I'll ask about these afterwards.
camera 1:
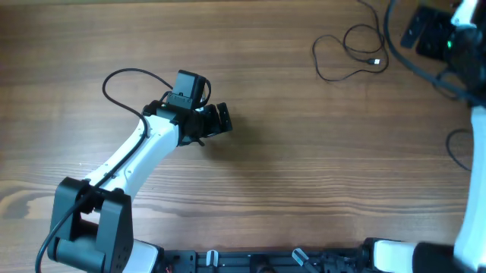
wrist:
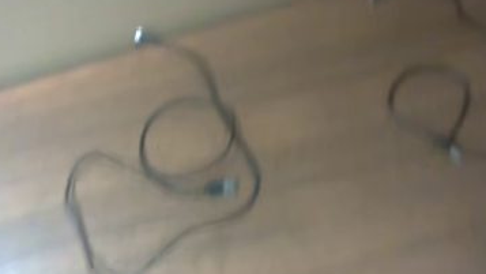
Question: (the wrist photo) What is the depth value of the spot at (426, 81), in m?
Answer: ~0.555 m.

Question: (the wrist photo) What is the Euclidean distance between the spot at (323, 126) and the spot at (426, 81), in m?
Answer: ~0.139 m.

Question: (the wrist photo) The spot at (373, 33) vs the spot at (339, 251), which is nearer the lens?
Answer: The spot at (339, 251).

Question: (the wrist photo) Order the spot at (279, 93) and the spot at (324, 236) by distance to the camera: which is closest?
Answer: The spot at (324, 236).

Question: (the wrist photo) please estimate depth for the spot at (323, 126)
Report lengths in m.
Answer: ~0.529 m.

